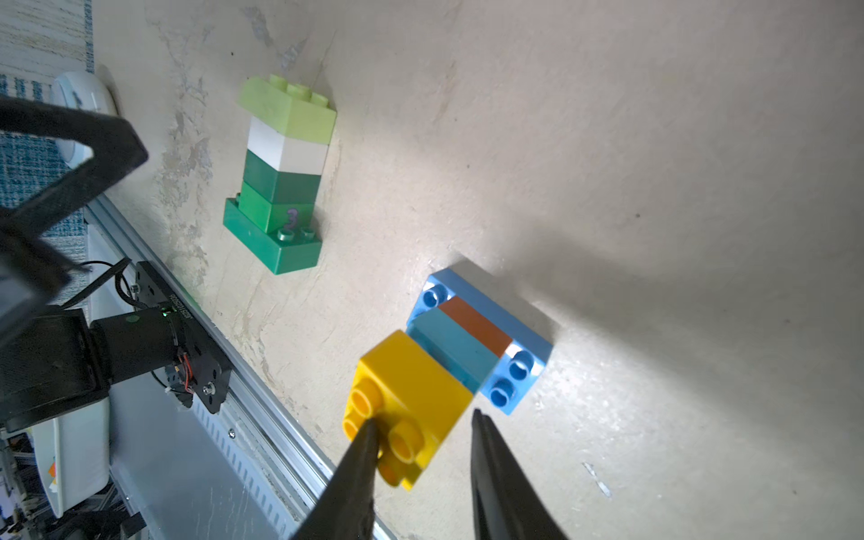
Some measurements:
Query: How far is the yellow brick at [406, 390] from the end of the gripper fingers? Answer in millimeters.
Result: 22
